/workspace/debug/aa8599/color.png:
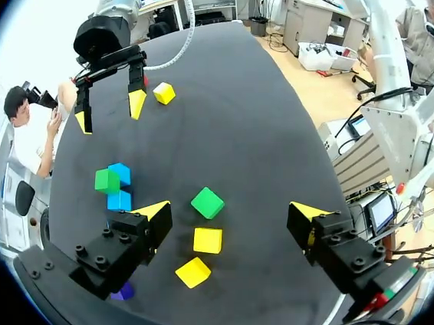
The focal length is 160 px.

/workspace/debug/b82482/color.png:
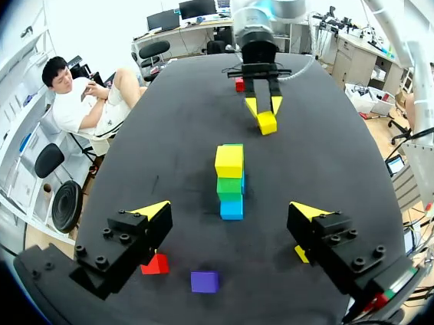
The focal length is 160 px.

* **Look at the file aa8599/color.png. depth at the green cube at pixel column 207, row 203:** 190 mm
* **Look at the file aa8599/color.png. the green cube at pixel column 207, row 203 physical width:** 36 mm
